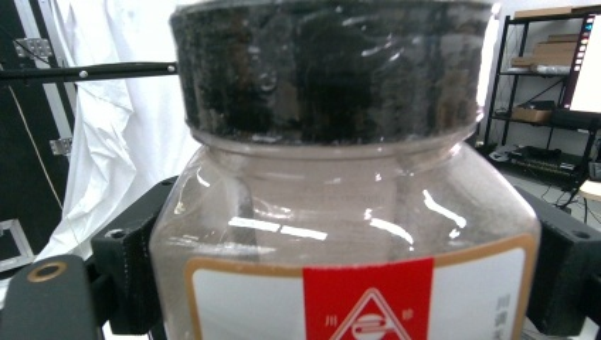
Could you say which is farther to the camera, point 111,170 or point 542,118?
point 542,118

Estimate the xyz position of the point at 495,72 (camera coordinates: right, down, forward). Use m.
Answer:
(1.667, -0.824, 2.613)

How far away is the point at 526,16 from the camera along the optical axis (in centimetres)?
232.8

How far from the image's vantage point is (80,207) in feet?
4.855

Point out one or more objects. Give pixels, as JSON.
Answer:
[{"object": "black round lid", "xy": [329, 67]}]

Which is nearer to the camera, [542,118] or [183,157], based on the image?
[183,157]

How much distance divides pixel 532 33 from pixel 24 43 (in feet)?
11.071

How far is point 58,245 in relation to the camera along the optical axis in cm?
150.5

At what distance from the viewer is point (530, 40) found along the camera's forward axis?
254.7cm

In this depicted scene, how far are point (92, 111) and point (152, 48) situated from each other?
43.7 centimetres

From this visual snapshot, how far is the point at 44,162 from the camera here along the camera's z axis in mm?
1449

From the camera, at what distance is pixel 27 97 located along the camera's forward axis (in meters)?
1.360

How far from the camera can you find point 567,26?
7.545 ft

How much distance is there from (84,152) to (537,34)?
3.300 m

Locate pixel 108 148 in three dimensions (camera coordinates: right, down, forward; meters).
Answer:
(-0.929, -0.103, 1.483)

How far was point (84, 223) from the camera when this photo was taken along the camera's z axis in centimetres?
150.5

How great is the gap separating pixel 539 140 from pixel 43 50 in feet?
11.293
